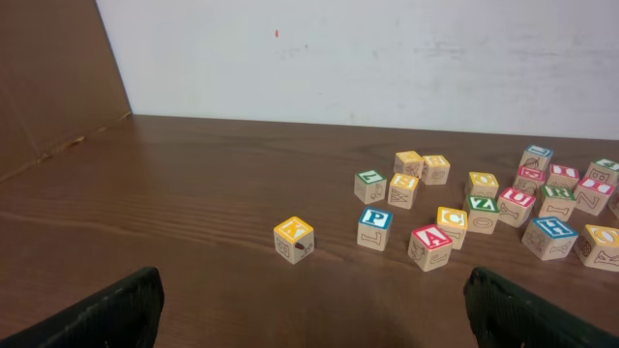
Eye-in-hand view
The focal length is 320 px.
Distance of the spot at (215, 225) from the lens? Roughly 372 millimetres from the viewpoint.
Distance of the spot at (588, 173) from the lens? Roughly 425 millimetres from the viewpoint.
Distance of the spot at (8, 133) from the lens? Roughly 479 millimetres from the viewpoint.
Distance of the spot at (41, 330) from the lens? Roughly 61 millimetres from the viewpoint.
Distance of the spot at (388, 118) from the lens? Roughly 599 millimetres from the viewpoint.
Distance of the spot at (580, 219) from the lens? Roughly 365 millimetres from the viewpoint.
